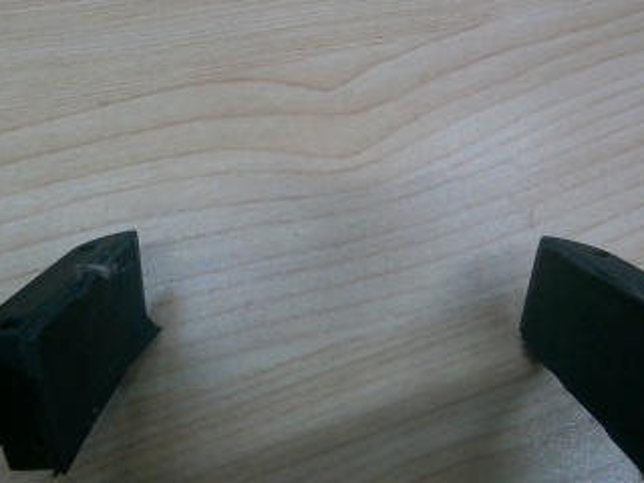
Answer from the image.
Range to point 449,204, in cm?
It's 12 centimetres away.
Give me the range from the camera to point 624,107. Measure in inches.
Estimated at 5 inches.
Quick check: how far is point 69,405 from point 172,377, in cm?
About 3 centimetres, straight-line.
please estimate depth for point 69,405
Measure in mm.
Approximately 62 millimetres.
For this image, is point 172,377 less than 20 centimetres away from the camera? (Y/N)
Y
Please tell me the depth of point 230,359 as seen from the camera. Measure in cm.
Depth: 10 centimetres.
